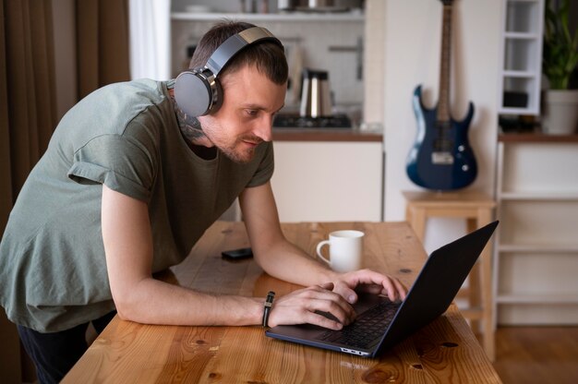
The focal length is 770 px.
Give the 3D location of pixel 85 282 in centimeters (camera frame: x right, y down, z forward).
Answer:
(-42, 19, 161)

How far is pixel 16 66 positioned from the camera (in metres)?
2.35

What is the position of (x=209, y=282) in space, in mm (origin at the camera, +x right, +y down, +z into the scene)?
(-173, 195, 1672)

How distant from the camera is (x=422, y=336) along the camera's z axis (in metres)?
1.34

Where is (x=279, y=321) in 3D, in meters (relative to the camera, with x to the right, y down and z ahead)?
(-0.02, 0.23, 1.37)

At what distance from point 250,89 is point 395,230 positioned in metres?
0.84

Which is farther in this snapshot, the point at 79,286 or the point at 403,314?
the point at 79,286

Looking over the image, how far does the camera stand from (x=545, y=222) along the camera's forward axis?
151 inches

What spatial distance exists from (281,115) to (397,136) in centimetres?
81

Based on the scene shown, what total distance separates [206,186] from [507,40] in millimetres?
2553

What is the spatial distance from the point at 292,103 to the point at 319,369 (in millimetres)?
4727

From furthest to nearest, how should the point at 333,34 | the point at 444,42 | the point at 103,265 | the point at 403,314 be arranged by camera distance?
the point at 333,34 > the point at 444,42 > the point at 103,265 > the point at 403,314

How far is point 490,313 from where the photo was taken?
140 inches

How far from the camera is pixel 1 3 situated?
2.24 metres

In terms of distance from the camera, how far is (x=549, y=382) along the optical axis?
3.16 m

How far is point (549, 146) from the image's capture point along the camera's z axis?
148 inches

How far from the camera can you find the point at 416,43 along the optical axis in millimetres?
3730

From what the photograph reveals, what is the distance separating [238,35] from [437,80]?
2.48m

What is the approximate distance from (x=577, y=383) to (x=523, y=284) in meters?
0.79

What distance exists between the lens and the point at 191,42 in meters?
5.87

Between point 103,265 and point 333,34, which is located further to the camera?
point 333,34

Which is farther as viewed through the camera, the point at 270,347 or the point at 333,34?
the point at 333,34

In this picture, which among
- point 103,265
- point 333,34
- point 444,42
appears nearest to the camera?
point 103,265
